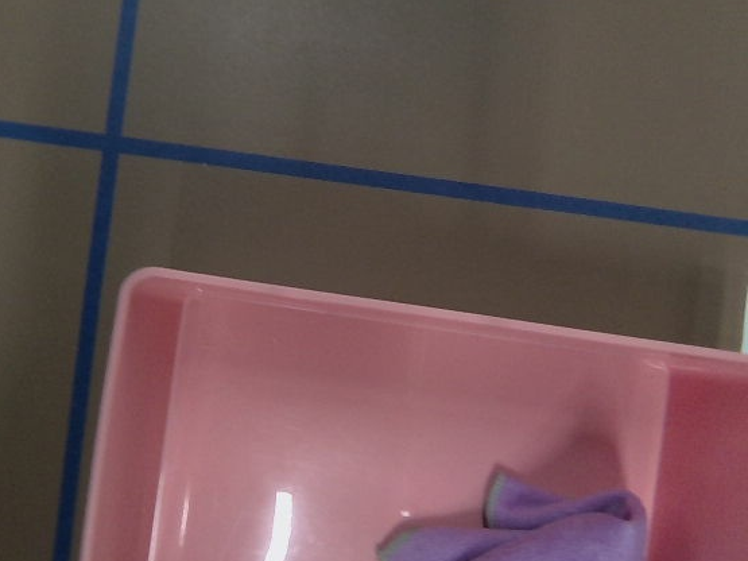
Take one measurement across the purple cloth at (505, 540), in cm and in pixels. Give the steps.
Physical span ≈ 14.3 cm
Endpoints: (384, 540), (647, 540)
Span in pixels = 647 - 384 = 263 px
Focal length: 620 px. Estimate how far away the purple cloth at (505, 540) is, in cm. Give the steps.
Distance = focal length × physical span / span in pixels = 620 × 14.3 / 263 = 33.7 cm
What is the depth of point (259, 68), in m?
0.382
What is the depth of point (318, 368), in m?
0.378
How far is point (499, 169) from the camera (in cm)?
38.7
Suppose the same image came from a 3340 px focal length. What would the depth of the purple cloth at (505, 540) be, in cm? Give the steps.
Distance = focal length × physical span / span in pixels = 3340 × 14.3 / 263 = 181.6 cm
